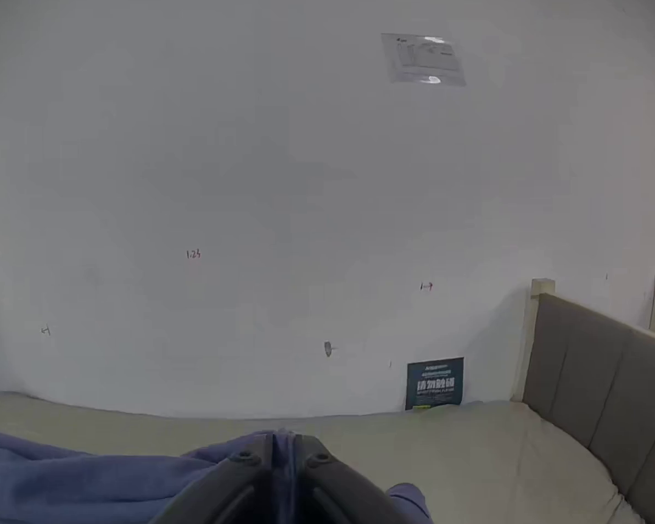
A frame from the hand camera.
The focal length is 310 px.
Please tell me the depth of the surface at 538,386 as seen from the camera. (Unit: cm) 67.4 centimeters.
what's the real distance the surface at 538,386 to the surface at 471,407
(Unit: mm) 200 millimeters.
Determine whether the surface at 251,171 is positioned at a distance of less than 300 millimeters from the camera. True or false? False.
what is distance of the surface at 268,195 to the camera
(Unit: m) 0.761 meters.
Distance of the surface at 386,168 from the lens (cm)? 76.8 centimeters.
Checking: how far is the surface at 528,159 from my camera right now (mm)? 776 millimeters.
